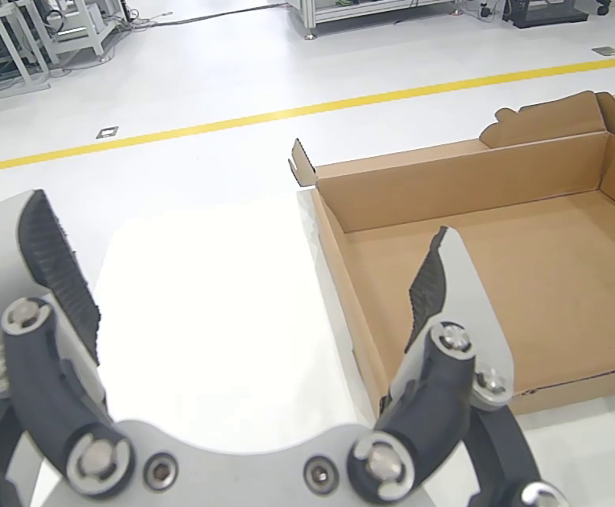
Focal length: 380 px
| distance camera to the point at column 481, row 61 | 224 cm |
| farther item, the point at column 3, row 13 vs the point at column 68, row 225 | the point at column 3, row 13 |
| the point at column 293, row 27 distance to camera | 292 cm |
